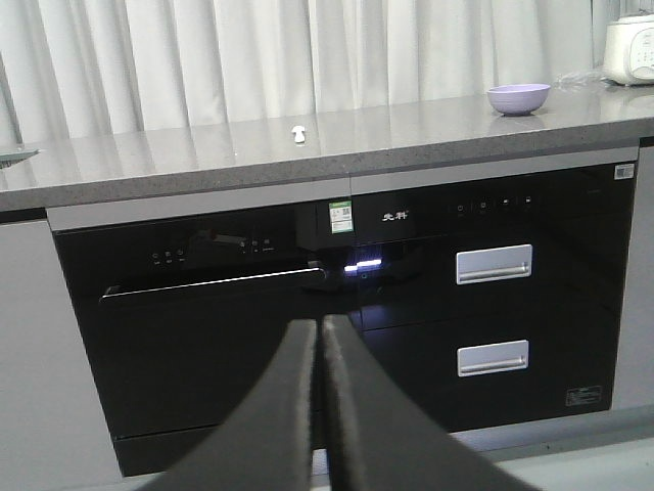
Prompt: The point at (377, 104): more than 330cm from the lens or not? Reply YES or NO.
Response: NO.

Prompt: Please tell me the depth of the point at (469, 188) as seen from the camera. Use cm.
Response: 102.8cm.

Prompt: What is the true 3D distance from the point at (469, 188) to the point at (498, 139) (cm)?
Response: 11.0cm.

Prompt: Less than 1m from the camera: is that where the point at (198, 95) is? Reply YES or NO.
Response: NO.

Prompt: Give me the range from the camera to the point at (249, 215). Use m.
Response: 1.009m.

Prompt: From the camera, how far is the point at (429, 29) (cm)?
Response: 153.7cm.

